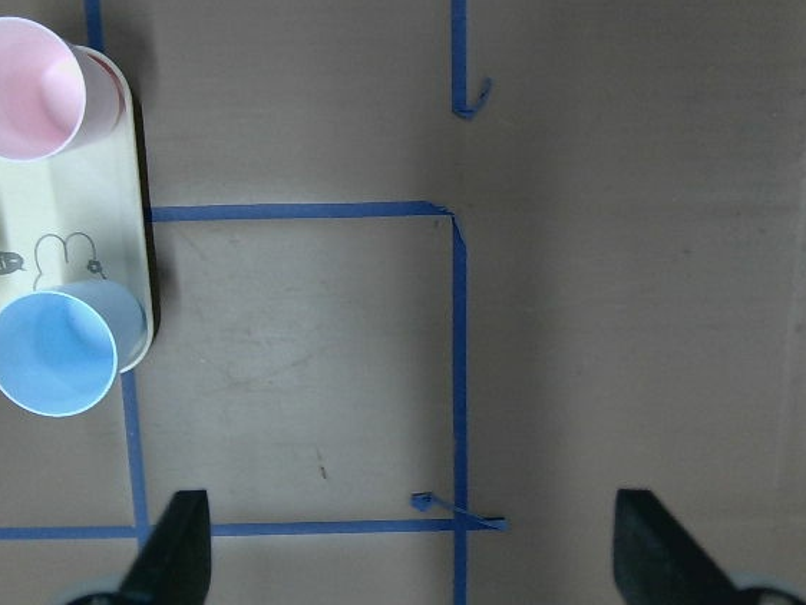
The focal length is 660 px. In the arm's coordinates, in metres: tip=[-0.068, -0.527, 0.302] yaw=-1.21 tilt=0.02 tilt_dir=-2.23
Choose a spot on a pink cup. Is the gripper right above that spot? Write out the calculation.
Pink cup: pixel (29, 96)
Spot straight below the gripper: (382, 287)
Gap right in the picture ≈ -0.230 m
Gap up in the picture ≈ 0.135 m
Picture right, in the arm's axes = (cos(yaw), sin(yaw)) = (cos(-1.21), sin(-1.21)) = (0.353, -0.936)
Picture up, in the arm's axes = (-sin(yaw), cos(yaw)) = (0.936, 0.353)
Move = gap right × picture right + gap up × picture up = -0.230 × (0.353, -0.936) + 0.135 × (0.936, 0.353) = (0.045, 0.263) m
New position = tip + move = (-0.068, -0.527) + (0.045, 0.263) = (-0.023, -0.264) m
Length of the move = √(0.045² + 0.263²) = 0.267 m
Lined up (within 0.02 m)? 0.267 ≥ 0.02, so no
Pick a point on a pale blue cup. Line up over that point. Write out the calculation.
Pale blue cup: pixel (62, 340)
Spot straight below the gripper: (382, 287)
Gap right in the picture ≈ -0.221 m
Gap up in the picture ≈ -0.029 m
Picture right, in the arm's axes = (cos(yaw), sin(yaw)) = (cos(-1.21), sin(-1.21)) = (0.353, -0.936)
Picture up, in the arm's axes = (-sin(yaw), cos(yaw)) = (0.936, 0.353)
Move = gap right × picture right + gap up × picture up = -0.221 × (0.353, -0.936) + (-0.029) × (0.936, 0.353) = (-0.105, 0.197) m
New position = tip + move = (-0.068, -0.527) + (-0.105, 0.197) = (-0.173, -0.330) m
Length of the move = √((-0.105)² + 0.197²) = 0.223 m
Lined up to begin with (within 0.02 m)? 0.223 ≥ 0.02, so no
